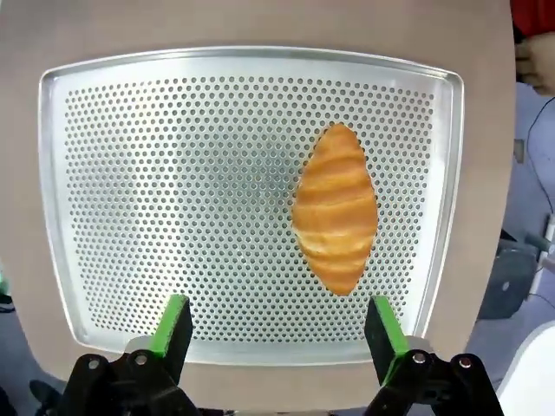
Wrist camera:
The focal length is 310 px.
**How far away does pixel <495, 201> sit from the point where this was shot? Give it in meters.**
0.282 m

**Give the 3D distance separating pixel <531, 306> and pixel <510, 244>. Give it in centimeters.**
100.2 cm

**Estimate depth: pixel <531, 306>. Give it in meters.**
1.383 m

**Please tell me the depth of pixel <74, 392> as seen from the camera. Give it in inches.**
2.6 in

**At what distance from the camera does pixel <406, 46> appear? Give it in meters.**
0.241 m

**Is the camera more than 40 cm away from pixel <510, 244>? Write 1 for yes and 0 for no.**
1

